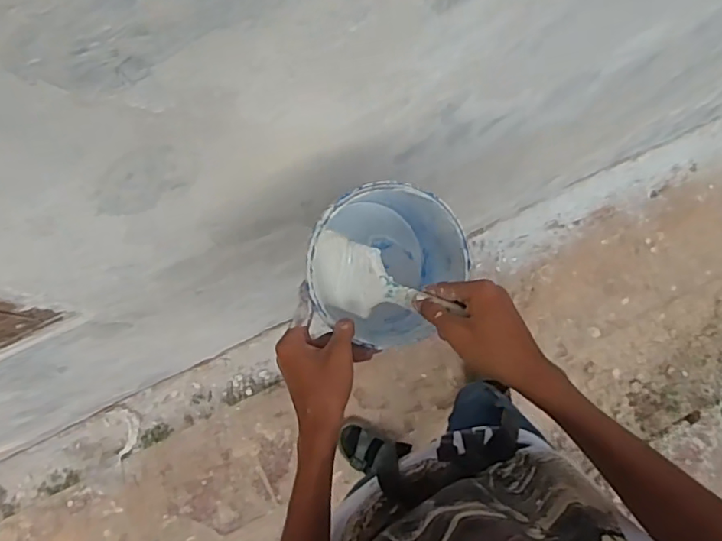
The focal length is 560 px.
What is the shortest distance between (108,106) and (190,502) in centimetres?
135.8

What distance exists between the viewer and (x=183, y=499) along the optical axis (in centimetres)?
152.3

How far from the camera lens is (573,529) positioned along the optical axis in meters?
0.403

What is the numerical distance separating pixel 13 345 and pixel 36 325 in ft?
0.187

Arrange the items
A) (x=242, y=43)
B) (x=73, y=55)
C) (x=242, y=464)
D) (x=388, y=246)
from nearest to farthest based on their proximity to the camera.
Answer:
1. (x=73, y=55)
2. (x=242, y=43)
3. (x=388, y=246)
4. (x=242, y=464)

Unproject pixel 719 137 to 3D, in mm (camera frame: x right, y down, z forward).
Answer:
(1092, -407, 1661)

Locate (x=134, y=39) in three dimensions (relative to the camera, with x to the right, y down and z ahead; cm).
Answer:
(-14.5, -14.9, 36.2)

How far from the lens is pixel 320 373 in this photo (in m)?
0.503

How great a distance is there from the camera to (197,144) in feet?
1.714

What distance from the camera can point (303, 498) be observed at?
0.472 metres

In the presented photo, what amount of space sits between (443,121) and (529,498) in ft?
1.556

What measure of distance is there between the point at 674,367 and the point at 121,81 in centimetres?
164.5

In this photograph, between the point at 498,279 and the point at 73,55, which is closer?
the point at 73,55

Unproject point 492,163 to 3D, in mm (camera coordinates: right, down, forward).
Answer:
(243, -199, 1021)

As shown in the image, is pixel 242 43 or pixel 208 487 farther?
pixel 208 487

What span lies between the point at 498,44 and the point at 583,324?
1.135m

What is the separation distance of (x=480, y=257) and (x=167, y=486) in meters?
1.075

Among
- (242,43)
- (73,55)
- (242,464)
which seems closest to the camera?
(73,55)

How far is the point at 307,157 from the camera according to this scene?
0.659m

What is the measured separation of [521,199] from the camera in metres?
1.426

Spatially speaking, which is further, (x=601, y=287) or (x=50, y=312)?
(x=601, y=287)

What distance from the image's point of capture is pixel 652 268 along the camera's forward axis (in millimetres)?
1596

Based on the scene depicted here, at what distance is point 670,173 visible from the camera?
5.383ft
